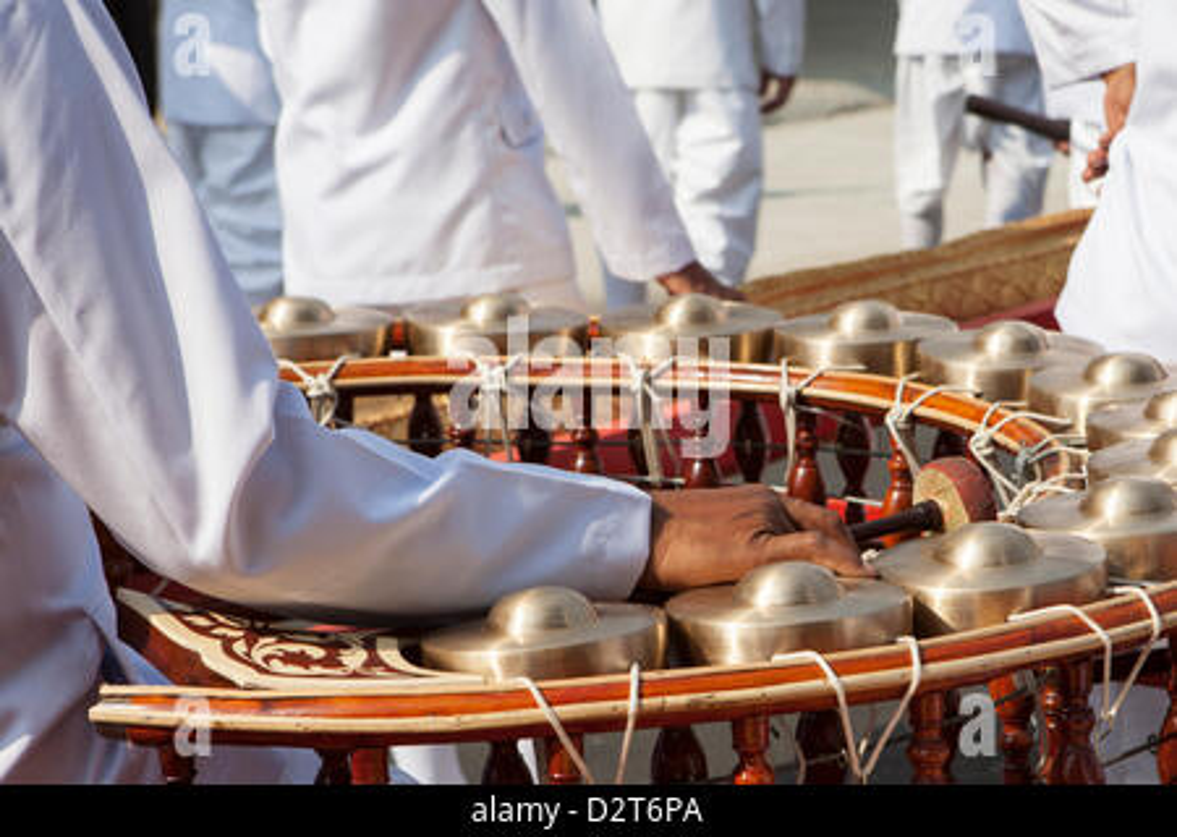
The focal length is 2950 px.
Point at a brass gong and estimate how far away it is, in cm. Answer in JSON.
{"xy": [788, 615], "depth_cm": 192.8}
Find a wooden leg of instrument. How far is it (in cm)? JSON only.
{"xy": [1078, 725], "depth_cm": 197.4}
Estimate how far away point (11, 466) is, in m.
2.066
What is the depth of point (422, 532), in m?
2.016
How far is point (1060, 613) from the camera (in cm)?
193.9
